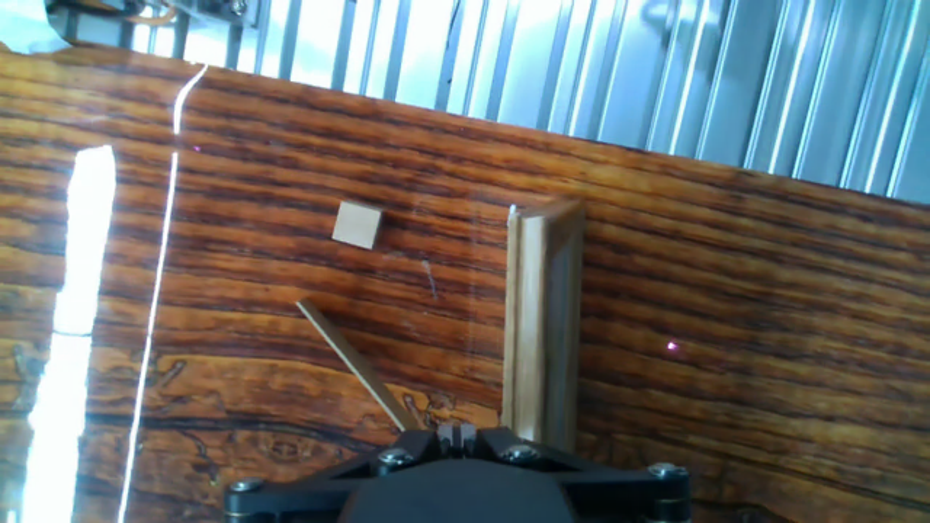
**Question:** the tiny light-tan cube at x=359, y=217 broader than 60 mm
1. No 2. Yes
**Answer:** 1.

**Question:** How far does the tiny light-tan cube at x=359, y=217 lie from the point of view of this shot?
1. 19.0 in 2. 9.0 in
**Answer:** 1.

